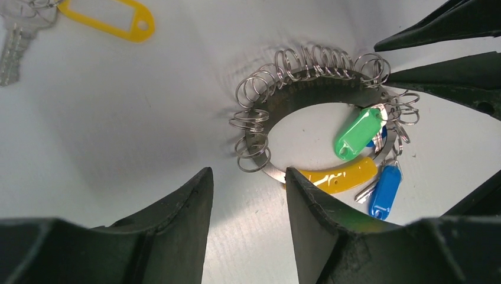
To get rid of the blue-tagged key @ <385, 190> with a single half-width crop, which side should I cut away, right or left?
right
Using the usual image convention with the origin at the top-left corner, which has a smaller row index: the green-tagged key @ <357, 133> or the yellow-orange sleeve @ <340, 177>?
the green-tagged key
